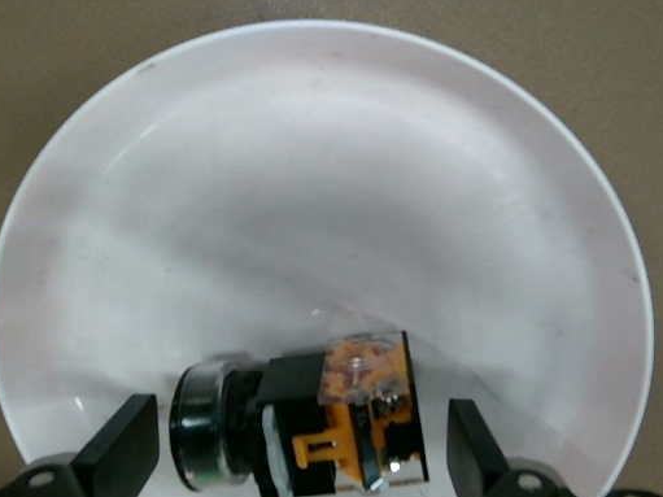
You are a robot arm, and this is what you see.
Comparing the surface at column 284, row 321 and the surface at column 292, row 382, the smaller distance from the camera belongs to the surface at column 292, row 382.
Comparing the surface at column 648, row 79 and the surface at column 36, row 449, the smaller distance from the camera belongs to the surface at column 648, row 79.
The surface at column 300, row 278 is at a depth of 6.1 in.
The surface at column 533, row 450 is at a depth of 6.3 in.
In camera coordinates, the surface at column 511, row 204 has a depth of 5.7 in.
